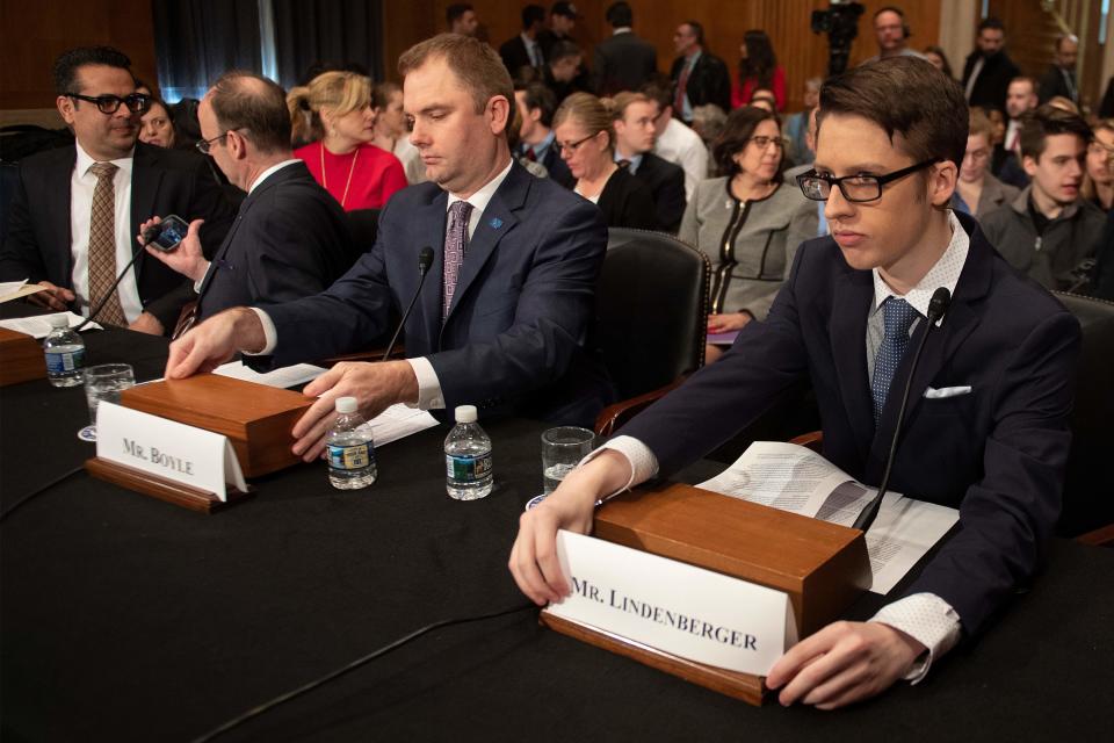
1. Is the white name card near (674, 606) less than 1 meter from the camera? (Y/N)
N
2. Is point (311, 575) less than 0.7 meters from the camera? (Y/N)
N
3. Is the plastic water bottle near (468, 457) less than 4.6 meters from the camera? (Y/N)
Y
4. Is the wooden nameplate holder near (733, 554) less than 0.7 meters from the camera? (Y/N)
N
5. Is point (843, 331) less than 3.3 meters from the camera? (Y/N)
Y
